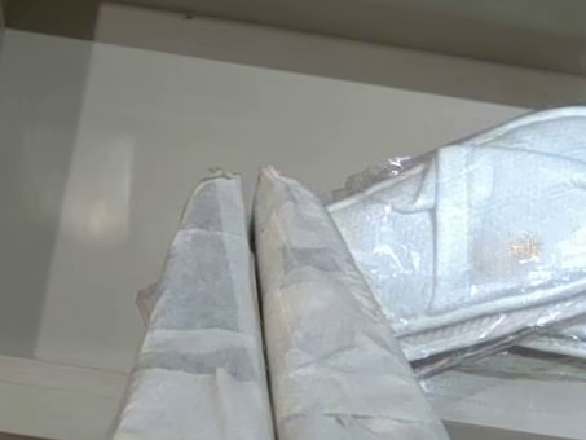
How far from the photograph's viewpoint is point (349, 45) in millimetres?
608

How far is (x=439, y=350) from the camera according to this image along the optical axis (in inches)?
19.19

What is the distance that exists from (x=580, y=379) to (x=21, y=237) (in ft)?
1.227

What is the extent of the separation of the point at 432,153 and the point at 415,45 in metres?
0.110

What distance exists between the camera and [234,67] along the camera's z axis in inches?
23.35

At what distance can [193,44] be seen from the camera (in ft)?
1.944

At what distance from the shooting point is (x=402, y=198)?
51.5 cm

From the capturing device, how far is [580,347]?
539 millimetres

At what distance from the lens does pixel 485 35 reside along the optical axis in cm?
58.3

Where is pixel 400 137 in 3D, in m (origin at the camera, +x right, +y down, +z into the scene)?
(0.072, -0.056, 0.598)

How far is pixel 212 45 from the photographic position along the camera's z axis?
0.594 m

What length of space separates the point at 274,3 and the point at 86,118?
14.9 centimetres

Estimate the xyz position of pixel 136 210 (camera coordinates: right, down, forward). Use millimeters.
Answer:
(-105, -6, 555)

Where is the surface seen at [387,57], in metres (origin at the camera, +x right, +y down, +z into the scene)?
(0.064, -0.114, 0.610)

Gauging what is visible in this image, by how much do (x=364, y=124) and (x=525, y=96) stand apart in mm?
116

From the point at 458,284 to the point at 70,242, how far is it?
9.62 inches

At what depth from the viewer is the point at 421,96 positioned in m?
0.607
